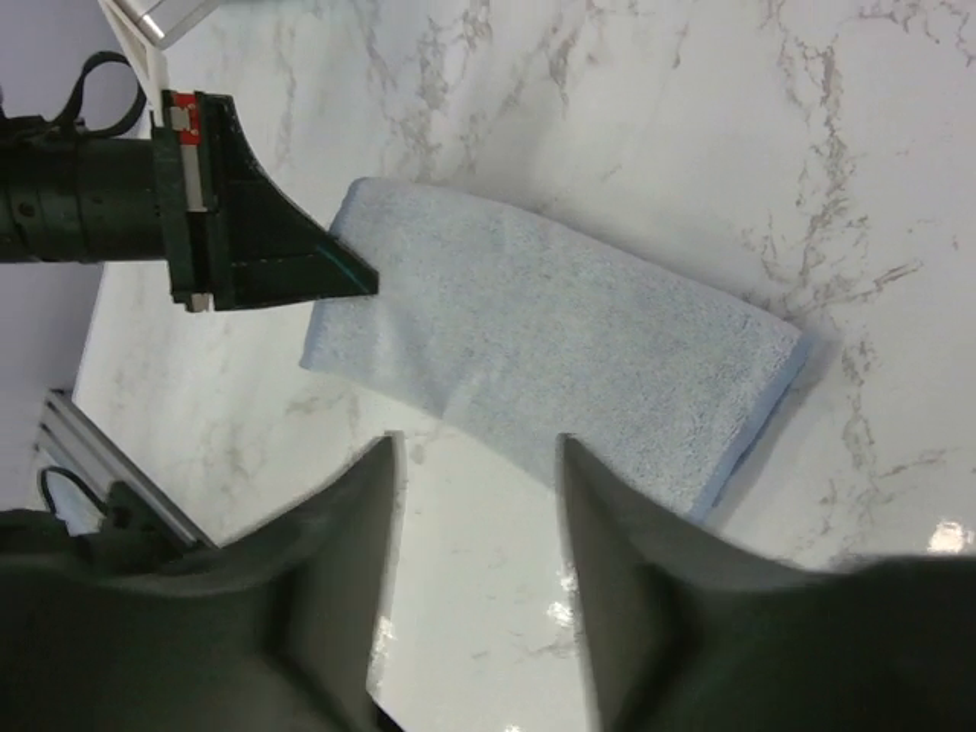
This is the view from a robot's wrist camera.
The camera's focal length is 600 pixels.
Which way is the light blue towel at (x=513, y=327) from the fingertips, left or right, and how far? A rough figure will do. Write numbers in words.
Two centimetres to the right.
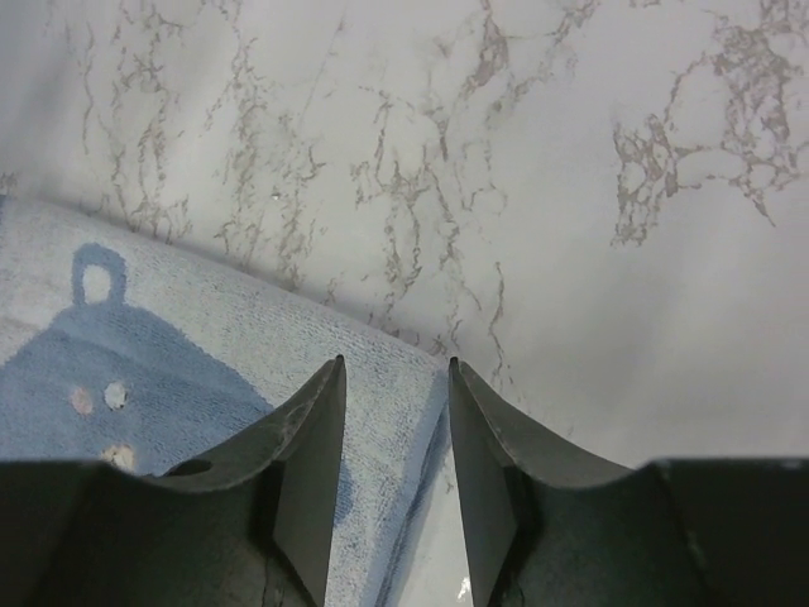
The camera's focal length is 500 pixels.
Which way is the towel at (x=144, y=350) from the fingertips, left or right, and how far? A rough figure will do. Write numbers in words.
Thirteen centimetres to the left.
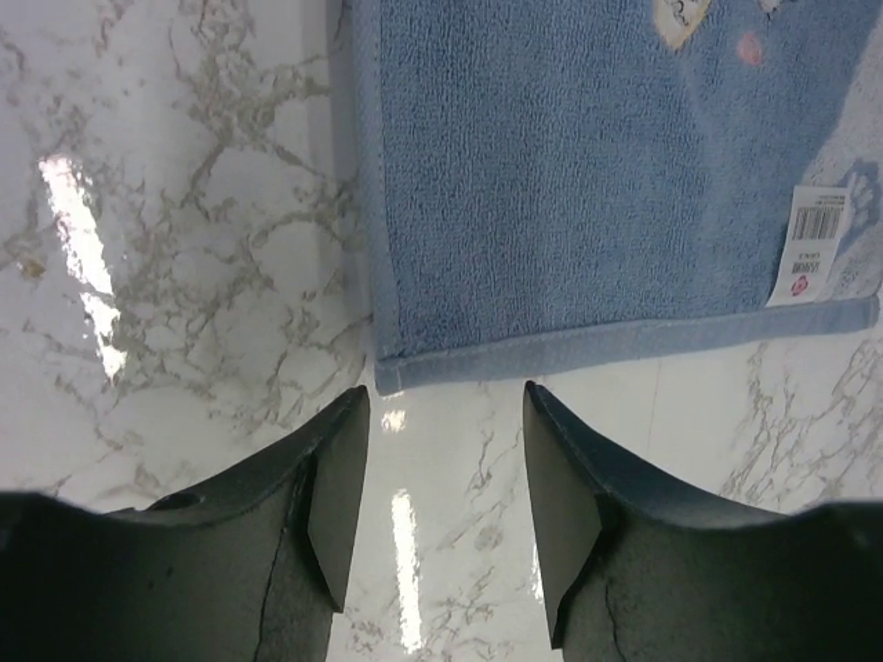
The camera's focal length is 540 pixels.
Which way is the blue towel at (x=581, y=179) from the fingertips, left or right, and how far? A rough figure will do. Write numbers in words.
Five centimetres to the right.
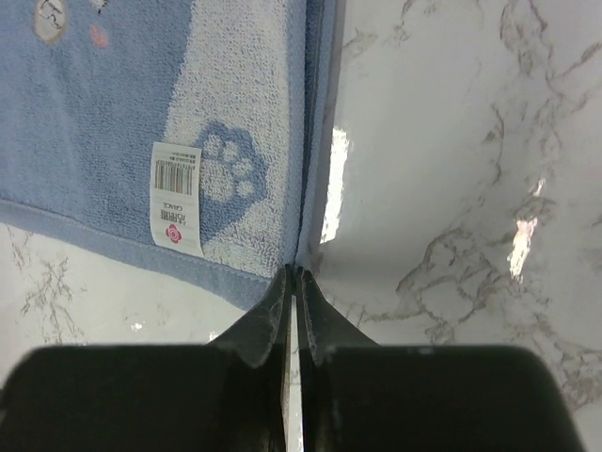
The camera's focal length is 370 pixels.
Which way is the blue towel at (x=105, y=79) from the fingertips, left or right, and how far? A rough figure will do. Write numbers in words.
Nine centimetres to the left.
